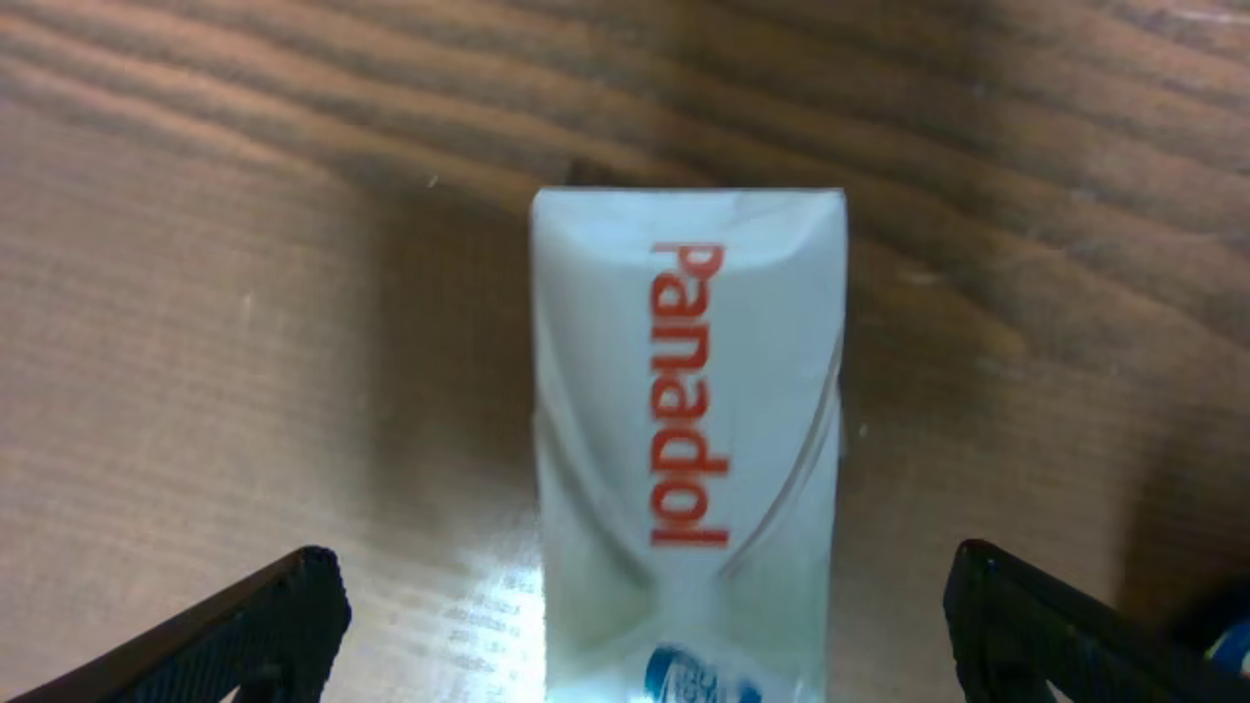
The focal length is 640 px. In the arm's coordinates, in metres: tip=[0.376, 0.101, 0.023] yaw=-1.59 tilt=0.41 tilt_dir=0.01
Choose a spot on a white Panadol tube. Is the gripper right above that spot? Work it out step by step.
White Panadol tube: at (692, 276)
Going straight down, the gripper lands at: (624, 575)
Error right in the image ≈ 0.009 m
Error up in the image ≈ 0.045 m
Image right, in the arm's axes = (cos(yaw), sin(yaw)) = (cos(-1.59), sin(-1.59)) = (-0.019, -1.000)
Image up, in the arm's axes = (-sin(yaw), cos(yaw)) = (1.000, -0.019)
Move = error right × image right + error up × image up = 0.009 × (-0.019, -1.000) + 0.045 × (1.000, -0.019) = (0.045, -0.010) m
New position = tip + move = (0.376, 0.101) + (0.045, -0.010) = (0.421, 0.091) m
Distance to move = √(0.045² + (-0.010)²) = 0.046 m
Lined up (within 0.02 m)? 0.046 ≥ 0.02, so no
